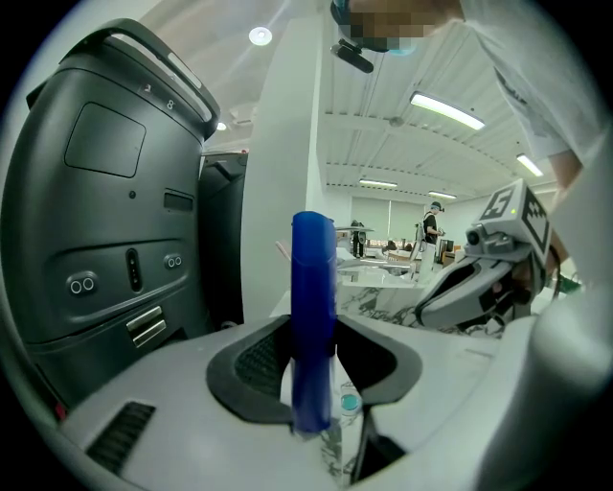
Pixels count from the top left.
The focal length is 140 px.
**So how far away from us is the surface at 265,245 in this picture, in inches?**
about 20.1 in

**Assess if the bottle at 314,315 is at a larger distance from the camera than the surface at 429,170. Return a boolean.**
false

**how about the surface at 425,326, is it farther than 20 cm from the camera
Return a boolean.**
false

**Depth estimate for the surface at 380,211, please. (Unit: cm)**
about 526.7 cm

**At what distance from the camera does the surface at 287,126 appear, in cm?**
about 45.6 cm

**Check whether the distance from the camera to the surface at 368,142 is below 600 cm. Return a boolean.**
true

